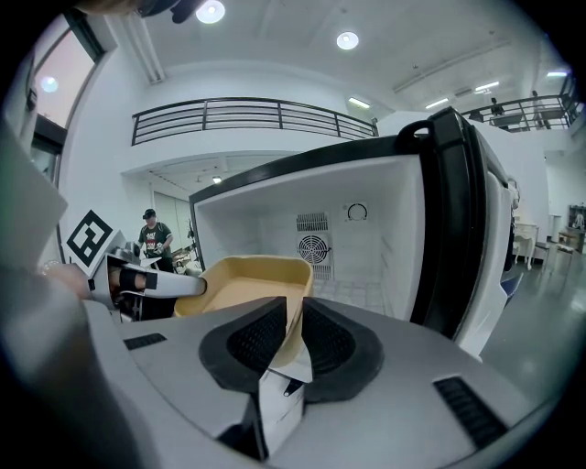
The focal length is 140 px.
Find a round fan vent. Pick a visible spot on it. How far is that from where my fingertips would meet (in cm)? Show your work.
Where the fingertips would meet: at (285, 294), depth ≈ 10.7 cm
Round fan vent: at (314, 249), depth ≈ 36.6 cm
Ahead = object depth − fingertip depth = 36.6 − 10.7 = 25.9 cm
Right of the fingertips ≈ 6.2 cm
Down from the fingertips ≈ 0.1 cm
Total distance = √(ahead² + right² + down²) = √(25.9² + 6.2² + 0.1²) = 26.6 cm
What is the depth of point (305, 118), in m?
2.732
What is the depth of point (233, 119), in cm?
220.8
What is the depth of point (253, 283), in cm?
18.3
